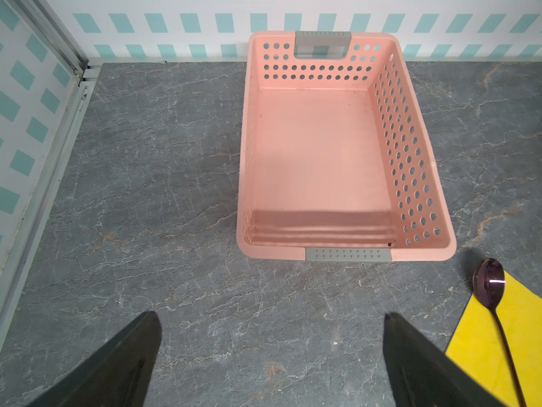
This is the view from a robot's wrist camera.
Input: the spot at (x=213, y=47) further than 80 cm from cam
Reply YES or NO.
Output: NO
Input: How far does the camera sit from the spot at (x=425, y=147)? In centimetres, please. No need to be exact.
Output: about 26 cm
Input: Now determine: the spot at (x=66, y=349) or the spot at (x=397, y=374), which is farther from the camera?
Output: the spot at (x=66, y=349)
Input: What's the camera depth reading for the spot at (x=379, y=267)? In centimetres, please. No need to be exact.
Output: about 29 cm
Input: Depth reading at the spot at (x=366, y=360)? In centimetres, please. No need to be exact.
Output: about 26 cm
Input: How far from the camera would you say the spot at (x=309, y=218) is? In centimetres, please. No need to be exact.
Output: about 31 cm
